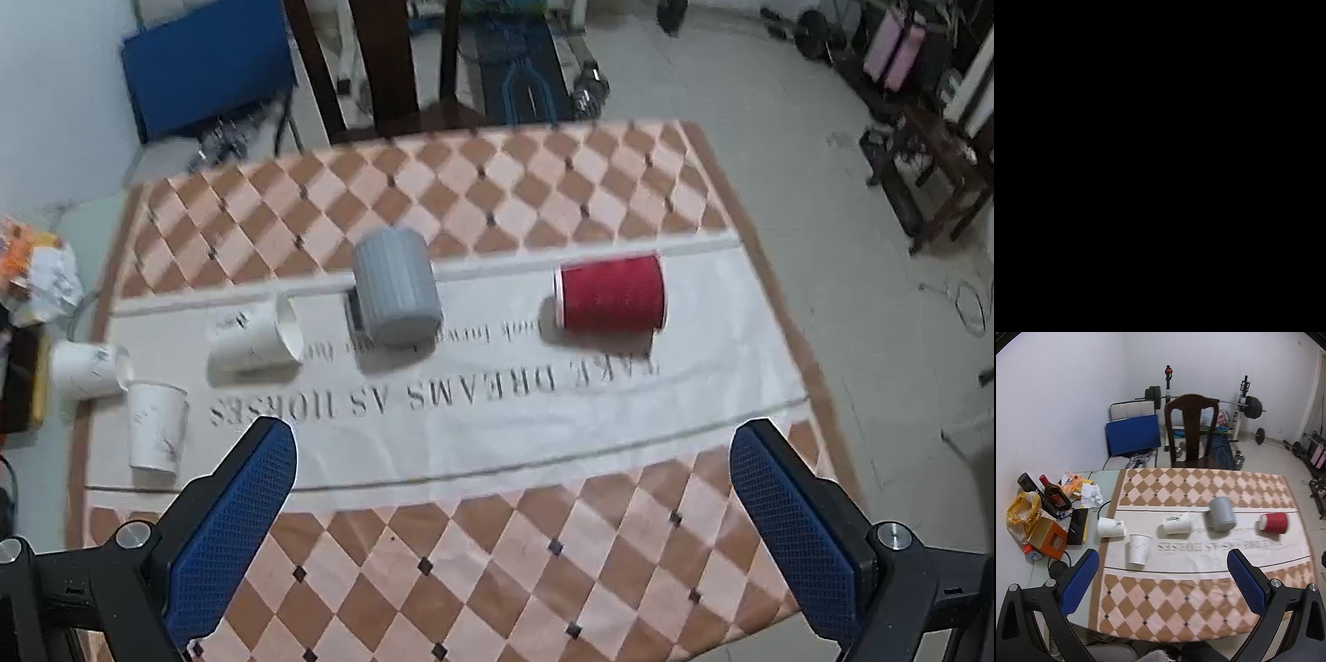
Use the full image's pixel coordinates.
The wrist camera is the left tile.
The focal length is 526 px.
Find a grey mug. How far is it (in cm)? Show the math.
Pixel: (397, 288)
Endpoints: (382, 228), (400, 350)
Apparent span = √((400 - 382)² + (350 - 228)²) = 123 px
Physical span ≈ 12.4 cm
Depth = focal length × physical span / apparent span = 526 × 12.4 / 123 = 53.0 cm
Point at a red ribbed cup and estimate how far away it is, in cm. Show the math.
Pixel: (612, 293)
Endpoints: (555, 303), (664, 293)
Apparent span = √((664 - 555)² + (303 - 293)²) = 109 px
Physical span ≈ 11.0 cm
Depth = focal length × physical span / apparent span = 526 × 11.0 / 109 = 53.1 cm
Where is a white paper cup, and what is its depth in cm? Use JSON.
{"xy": [255, 339], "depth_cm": 47.1}
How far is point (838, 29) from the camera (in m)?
2.33
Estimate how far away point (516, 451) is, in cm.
48.5
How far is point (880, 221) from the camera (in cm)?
170.2
